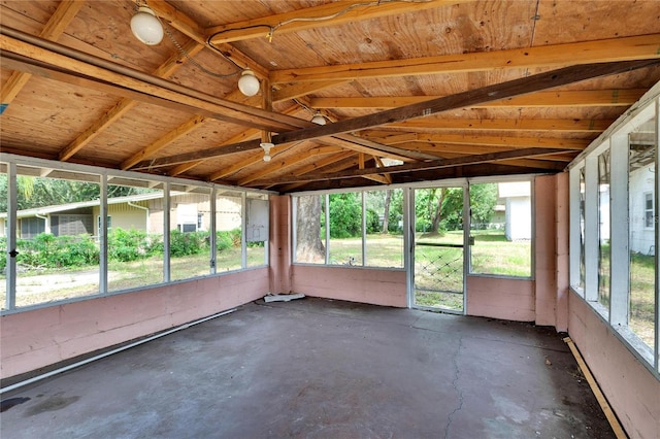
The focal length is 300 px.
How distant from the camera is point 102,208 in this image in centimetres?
405

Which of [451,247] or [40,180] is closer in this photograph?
[40,180]

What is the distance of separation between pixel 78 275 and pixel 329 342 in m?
3.30

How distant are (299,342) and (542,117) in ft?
12.2

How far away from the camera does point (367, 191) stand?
6055 millimetres

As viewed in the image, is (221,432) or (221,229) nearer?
(221,432)

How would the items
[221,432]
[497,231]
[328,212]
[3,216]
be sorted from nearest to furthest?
[221,432], [3,216], [497,231], [328,212]

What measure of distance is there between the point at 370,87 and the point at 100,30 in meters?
1.98

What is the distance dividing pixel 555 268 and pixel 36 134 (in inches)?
265

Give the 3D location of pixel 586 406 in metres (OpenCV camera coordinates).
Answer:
(2.20, 1.61, 2.60)

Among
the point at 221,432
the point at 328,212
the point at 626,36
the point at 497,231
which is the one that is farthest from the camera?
the point at 328,212

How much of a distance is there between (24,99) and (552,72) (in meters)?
4.00

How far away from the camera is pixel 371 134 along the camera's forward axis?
159 inches

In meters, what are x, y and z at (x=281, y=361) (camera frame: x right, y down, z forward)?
(-0.57, 1.65, 3.52)

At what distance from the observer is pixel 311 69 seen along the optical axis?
2.41 metres

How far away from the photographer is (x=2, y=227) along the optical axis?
324 centimetres

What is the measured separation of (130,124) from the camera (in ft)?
10.6

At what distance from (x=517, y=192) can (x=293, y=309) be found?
14.2 feet

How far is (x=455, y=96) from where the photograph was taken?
206cm

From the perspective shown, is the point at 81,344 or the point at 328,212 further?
the point at 328,212

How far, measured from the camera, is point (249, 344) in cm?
401

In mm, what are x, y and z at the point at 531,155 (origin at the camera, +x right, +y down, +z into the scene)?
(2287, -731, 3432)

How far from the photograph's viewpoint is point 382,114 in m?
2.39
